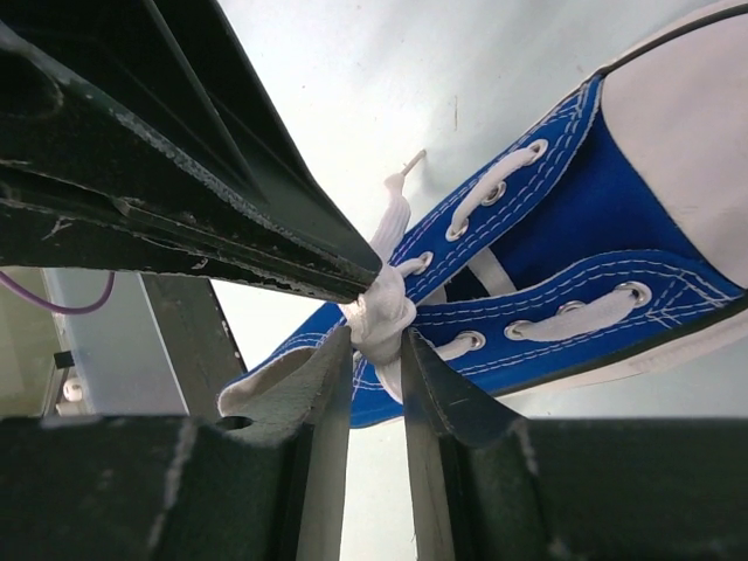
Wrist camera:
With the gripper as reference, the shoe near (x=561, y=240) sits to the right.
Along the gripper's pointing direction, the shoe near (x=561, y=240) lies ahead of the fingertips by 1.4 cm.
